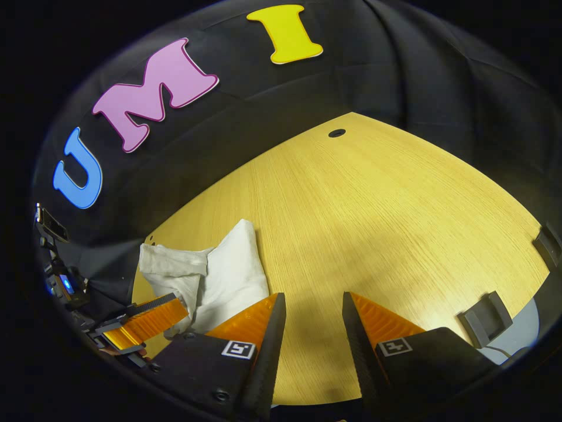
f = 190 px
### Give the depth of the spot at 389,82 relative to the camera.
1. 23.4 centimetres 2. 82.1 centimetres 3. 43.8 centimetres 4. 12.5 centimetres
3.

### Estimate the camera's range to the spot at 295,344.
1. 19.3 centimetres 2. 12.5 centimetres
1.

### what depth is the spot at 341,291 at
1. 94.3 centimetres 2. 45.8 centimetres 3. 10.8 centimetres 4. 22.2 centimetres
4.

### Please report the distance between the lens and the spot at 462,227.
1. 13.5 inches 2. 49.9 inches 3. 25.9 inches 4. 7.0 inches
4.

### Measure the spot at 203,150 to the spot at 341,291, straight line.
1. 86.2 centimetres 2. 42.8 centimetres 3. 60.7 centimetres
3.

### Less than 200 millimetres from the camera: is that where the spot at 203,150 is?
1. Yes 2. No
2.

